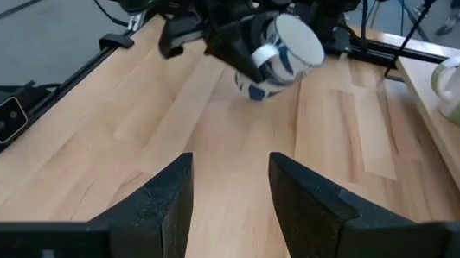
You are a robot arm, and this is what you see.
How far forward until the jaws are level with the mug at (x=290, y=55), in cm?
Around 23.8 cm to go.
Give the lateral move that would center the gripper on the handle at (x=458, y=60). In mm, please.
I'd say 308 mm to the right.
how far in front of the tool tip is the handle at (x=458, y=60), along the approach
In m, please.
0.259 m.
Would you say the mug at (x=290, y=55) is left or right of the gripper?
Right, that's it.
